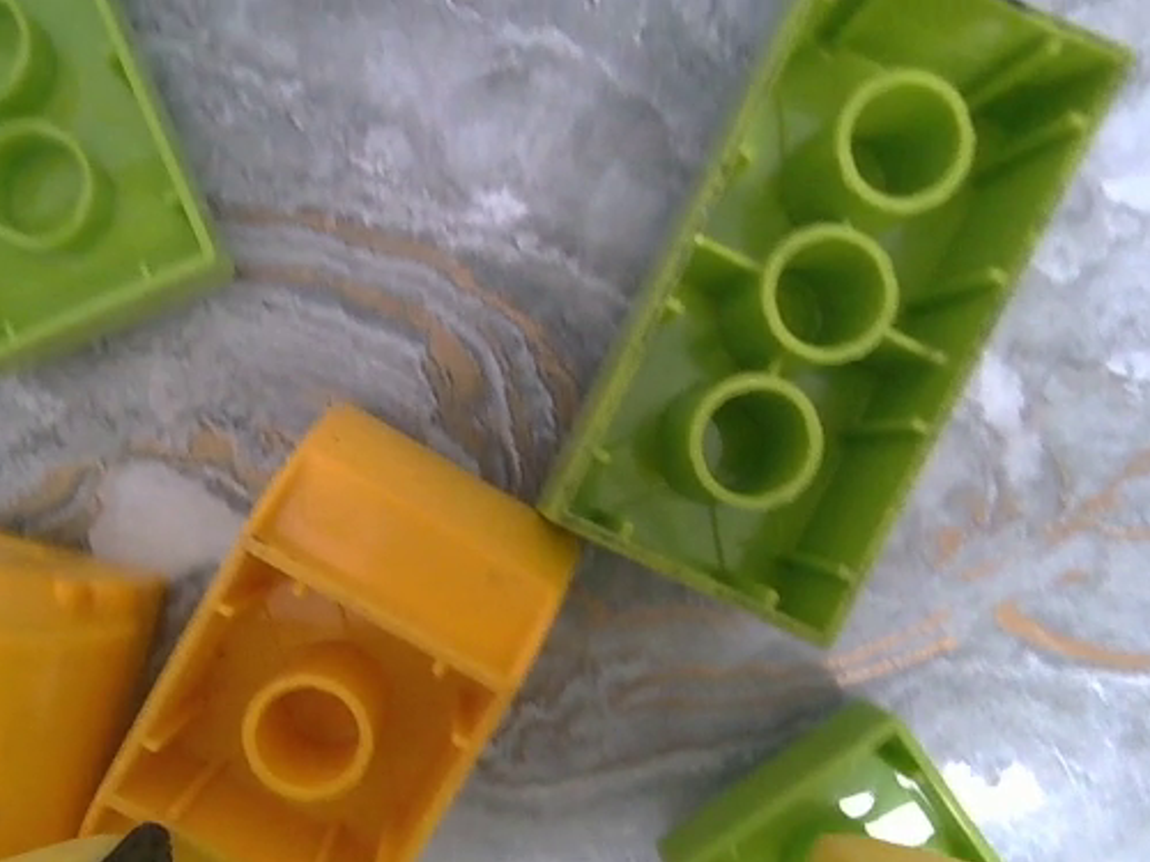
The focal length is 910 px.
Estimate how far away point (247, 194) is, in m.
0.11
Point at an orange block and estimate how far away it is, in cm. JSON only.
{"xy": [359, 647], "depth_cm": 10.3}
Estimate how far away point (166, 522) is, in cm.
11.2
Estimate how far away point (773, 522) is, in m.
0.11
